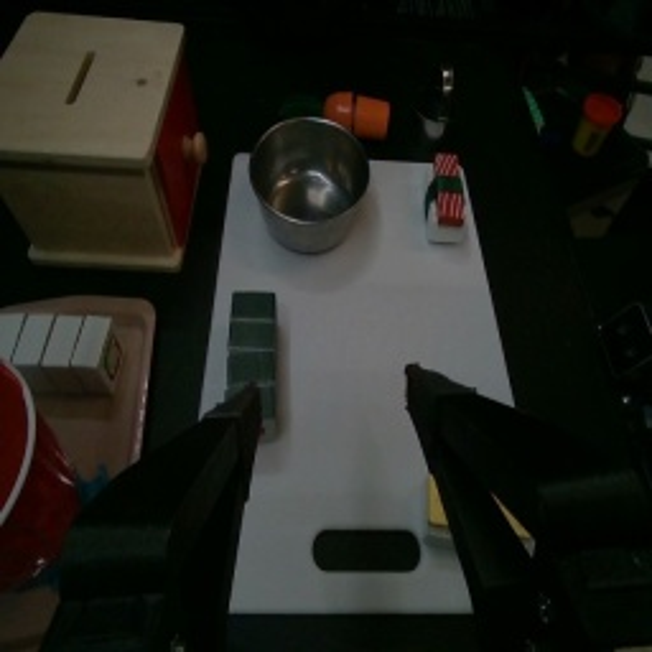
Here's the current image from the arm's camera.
Operator: how far is it the cutting board located at (x=355, y=306) to the surface at (x=174, y=215)
Report lengths in centimetres.
Robot: 18.2
Operator: Depth to the surface at (x=174, y=215), please. Report lengths in centimetres.
Robot: 37.4
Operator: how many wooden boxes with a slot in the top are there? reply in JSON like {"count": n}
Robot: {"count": 1}
Operator: How far does the camera sit from the surface at (x=411, y=439)? Report lengths in centimetres.
Robot: 33.0
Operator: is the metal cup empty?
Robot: Yes, it looks empty.
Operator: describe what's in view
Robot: A dim view over a white board with a handle slot, holding a steel cup and some toy sushi pieces, with a wooden box, a tray of white blocks and a red container to the left and dark gripper jaws in front.
